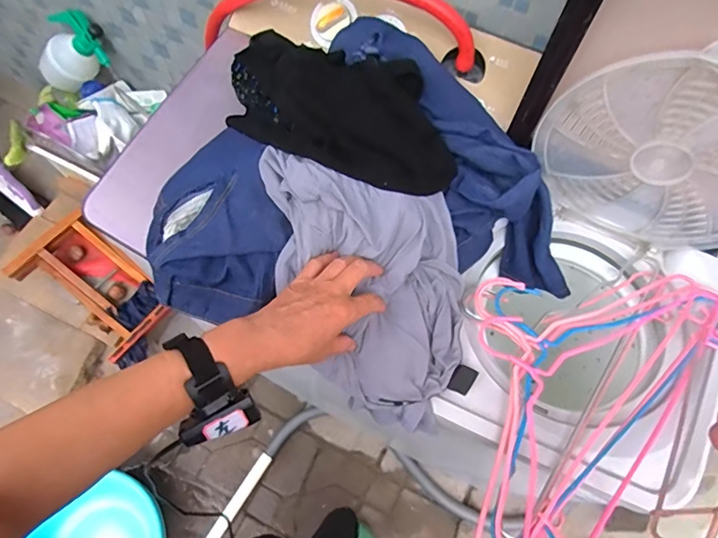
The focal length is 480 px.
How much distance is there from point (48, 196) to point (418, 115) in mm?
1343

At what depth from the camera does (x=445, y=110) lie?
2.017ft

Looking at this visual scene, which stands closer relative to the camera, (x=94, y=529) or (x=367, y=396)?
(x=367, y=396)

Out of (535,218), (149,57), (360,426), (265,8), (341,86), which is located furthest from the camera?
(360,426)

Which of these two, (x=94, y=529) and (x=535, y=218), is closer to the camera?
(x=535, y=218)

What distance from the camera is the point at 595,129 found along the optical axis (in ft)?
1.81

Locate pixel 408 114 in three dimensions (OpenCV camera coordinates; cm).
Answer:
(5.7, -17.8, 55.4)

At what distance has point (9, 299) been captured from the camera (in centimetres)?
125.6

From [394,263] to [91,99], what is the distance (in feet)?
3.32

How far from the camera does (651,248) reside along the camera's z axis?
64.6cm

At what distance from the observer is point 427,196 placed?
549 millimetres

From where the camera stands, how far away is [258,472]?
125.3 centimetres

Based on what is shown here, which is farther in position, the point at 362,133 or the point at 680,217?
the point at 680,217

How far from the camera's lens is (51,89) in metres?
1.19

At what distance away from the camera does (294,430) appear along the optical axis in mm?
1307

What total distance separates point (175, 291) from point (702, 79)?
0.57 meters

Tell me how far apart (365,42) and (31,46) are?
1.20 meters

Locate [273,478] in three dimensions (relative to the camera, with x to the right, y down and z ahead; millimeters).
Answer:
(-224, 552, 1261)

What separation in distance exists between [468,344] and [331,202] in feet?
0.80

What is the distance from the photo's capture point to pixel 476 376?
57.0cm

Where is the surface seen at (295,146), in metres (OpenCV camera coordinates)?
(-0.070, -0.135, 0.533)

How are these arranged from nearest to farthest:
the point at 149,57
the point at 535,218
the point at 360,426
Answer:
the point at 535,218
the point at 149,57
the point at 360,426

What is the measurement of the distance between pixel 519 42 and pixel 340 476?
108.0 cm
